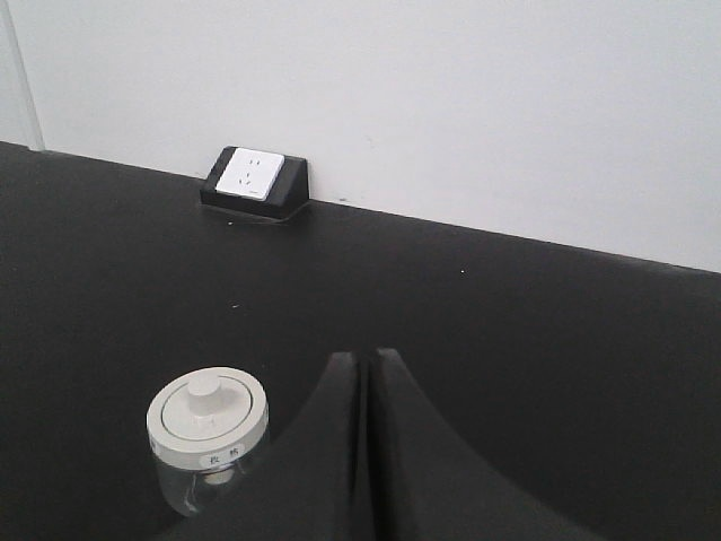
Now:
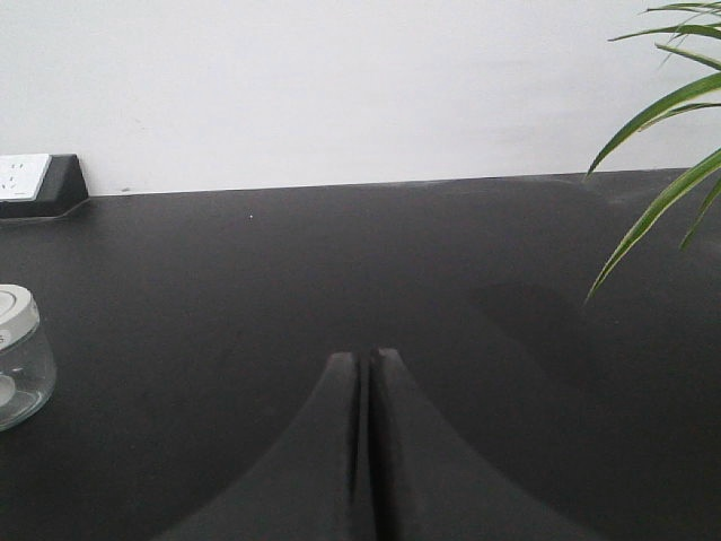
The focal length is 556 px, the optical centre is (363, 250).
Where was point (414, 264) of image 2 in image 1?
[651, 409]
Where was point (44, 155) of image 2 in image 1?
[279, 156]
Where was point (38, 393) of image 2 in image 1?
hidden
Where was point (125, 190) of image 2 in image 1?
[343, 200]
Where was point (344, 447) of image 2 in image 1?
on the gripper
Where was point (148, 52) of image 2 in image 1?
[396, 75]
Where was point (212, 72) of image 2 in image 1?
[456, 105]
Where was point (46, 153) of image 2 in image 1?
[281, 154]
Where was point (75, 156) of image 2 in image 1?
[305, 161]
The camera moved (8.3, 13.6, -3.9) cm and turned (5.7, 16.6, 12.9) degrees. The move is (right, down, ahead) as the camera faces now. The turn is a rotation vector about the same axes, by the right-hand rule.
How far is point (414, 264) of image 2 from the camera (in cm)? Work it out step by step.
Same point in image 1: (651, 409)
Lens distortion: small
Corrected for the turn = (651, 409) rotated by (-5.7, -16.6, -12.9) degrees = (506, 404)
Shift in y = 404 - 264 = 140 px
Pixels from centre = 404 - 250 = 154 px
Depth = (focal length * move down - pixels from centre * move ahead) / shift = (556 * 13.6 - 154 * (-3.9)) / 140 = (7561.6 - (-600.6)) / 140 = 8162.2 / 140 = 58.3 cm
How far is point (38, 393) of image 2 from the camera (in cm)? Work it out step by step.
Same point in image 1: hidden, so can't triangulate
Estimated depth: about 38.8 cm
